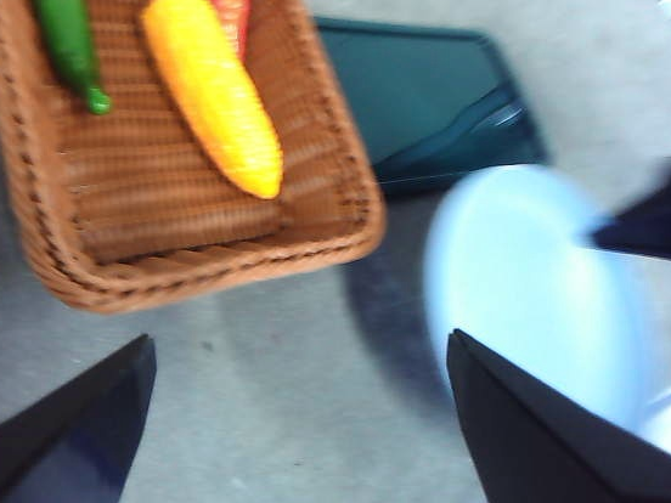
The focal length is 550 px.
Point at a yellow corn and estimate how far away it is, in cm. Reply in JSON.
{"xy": [203, 73], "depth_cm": 32.2}
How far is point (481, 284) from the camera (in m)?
0.401
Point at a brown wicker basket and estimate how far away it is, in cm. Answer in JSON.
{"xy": [133, 225], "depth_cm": 31.2}
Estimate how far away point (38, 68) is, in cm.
30.0
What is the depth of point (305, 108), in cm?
36.0
